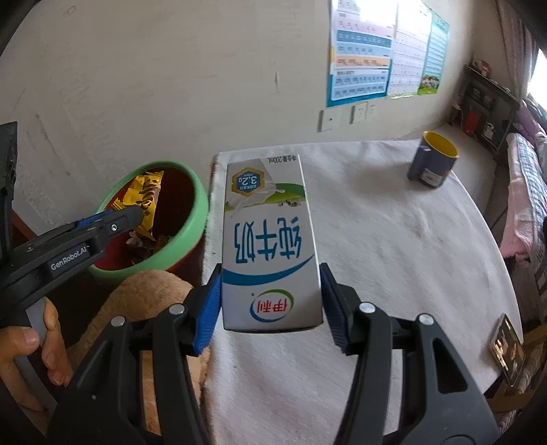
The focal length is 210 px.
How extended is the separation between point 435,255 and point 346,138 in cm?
69.7

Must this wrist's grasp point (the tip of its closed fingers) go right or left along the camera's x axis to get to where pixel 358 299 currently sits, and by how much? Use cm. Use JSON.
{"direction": "right", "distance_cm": 3.8}

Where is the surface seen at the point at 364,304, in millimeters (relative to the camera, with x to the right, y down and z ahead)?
(39, 38, 77)

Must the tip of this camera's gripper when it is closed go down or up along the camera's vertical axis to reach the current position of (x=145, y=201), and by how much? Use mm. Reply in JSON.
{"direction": "up", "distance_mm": 49}

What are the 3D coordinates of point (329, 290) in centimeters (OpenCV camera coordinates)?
(2.7, 3.5, 9.2)

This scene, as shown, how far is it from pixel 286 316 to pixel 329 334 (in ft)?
0.484

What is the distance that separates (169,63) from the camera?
1.043 feet

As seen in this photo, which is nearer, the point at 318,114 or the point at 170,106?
the point at 170,106

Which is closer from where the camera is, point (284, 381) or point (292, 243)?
point (292, 243)

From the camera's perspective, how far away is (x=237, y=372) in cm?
17.8

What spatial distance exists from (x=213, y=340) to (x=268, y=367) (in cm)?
6.7

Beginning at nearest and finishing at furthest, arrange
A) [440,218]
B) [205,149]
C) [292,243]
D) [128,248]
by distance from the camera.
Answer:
[292,243] < [440,218] < [128,248] < [205,149]

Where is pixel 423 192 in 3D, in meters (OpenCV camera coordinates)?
(0.283, -0.043, 0.319)

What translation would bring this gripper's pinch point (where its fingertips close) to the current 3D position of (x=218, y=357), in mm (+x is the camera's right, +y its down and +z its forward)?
(-59, 118, 55)

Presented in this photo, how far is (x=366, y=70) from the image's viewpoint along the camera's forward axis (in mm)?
592

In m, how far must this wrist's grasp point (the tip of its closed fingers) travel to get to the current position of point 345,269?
0.153

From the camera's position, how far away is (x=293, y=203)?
0.398 feet

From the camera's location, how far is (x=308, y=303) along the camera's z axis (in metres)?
0.095

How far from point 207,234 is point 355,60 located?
2.377ft

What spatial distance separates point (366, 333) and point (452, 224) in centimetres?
35.4

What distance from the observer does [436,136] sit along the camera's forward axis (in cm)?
30.4

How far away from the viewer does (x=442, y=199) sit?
0.307 meters

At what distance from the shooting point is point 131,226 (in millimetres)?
145

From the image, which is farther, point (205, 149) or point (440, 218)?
point (205, 149)

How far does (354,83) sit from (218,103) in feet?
1.673

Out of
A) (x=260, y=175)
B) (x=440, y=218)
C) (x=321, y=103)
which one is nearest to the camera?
(x=260, y=175)

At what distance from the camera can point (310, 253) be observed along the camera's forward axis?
4.18 inches
